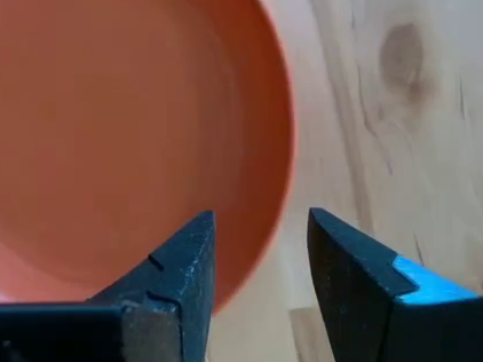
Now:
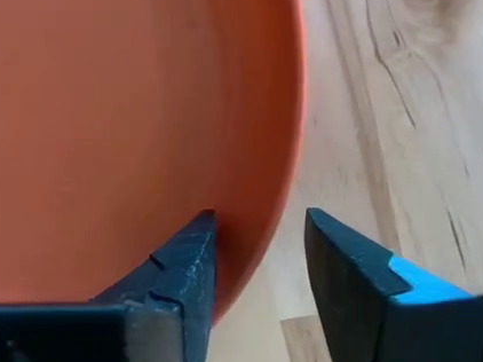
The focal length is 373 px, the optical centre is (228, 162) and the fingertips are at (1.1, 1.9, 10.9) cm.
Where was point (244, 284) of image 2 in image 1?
[250, 275]
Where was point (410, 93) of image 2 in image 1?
[389, 150]
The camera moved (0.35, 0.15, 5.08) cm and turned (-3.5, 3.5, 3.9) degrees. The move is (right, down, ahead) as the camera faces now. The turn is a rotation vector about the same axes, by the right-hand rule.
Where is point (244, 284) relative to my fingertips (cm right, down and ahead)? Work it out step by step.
In image 1: (250, 275)
Lens distortion: small
Corrected for the turn = (250, 275) rotated by (3.5, -3.5, -3.9) degrees = (234, 249)
Parallax in y = 249 - 284 = -35 px
Pixels from centre = 249 - 162 = 87 px
Depth = (focal length × move down - pixels from centre × move ahead) / parallax = (373 × 0.15 - 87 × 5.08) / (-35) = (55.95 - 441.96) / (-35) = -386.01 / (-35) = 11.0 cm
Right of the camera = (x - centre x) × depth / focal length = (244 - 228) × 11.0 / 373 = 0.5 cm
Down from the camera = (y - centre y) × depth / focal length = (284 - 162) × 11.0 / 373 = 3.6 cm
From the fingertips = (right, down, depth) - fingertips = (0.5, 3.6, 11.0) - (1.1, 1.9, 10.9) = (-0.6, 1.7, 0.1) cm
Is that point where the fingertips would close? maybe
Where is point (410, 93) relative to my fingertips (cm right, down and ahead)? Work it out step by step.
In image 1: (389, 150)
Lens distortion: small
Corrected for the turn = (389, 150) rotated by (3.5, -3.5, -3.9) degrees = (361, 118)
Parallax in x = 361 - 410 = -49 px
Pixels from centre = 361 - 228 = 133 px
Depth = (focal length × move right - pixels from centre × move ahead) / parallax = (373 × 0.35 - 133 × 5.08) / (-49) = (130.55 - 675.64) / (-49) = -545.09 / (-49) = 11.1 cm
Right of the camera = (x - centre x) × depth / focal length = (410 - 228) × 11.1 / 373 = 5.4 cm
Down from the camera = (y - centre y) × depth / focal length = (93 - 162) × 11.1 / 373 = -2.1 cm
From the fingertips = (right, down, depth) - fingertips = (5.4, -2.1, 11.1) - (1.1, 1.9, 10.9) = (4.3, -4.0, 0.2) cm
Is that point where the fingertips would close? no
